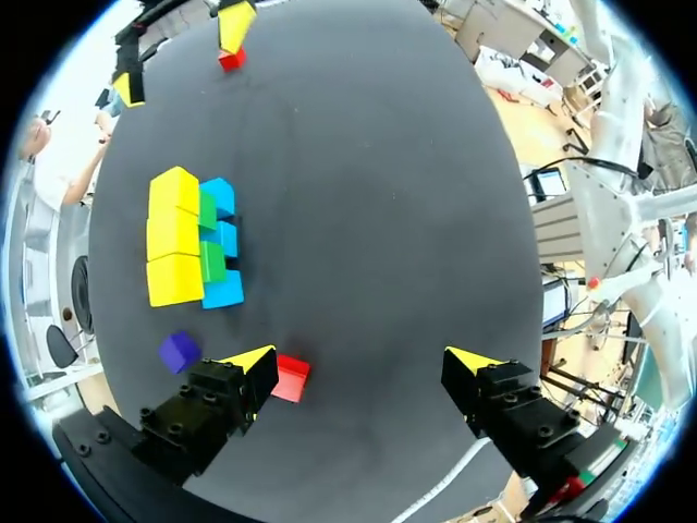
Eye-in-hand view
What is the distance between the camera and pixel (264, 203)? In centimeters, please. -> From where the picture was taken, pixel (264, 203) is about 20.2 cm away.
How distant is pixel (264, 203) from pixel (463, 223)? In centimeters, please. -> The segment joining pixel (463, 223) and pixel (264, 203) has a length of 19.9 cm.
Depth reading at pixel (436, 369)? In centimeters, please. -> The distance between the lens and pixel (436, 369) is 20.6 cm.
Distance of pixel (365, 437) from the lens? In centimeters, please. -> Pixel (365, 437) has a depth from the camera of 19.8 cm.
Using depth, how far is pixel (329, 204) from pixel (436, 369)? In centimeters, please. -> A straight line from pixel (329, 204) to pixel (436, 369) would be 19.3 cm long.
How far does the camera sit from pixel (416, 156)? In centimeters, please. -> The camera is separated from pixel (416, 156) by 21.5 cm.
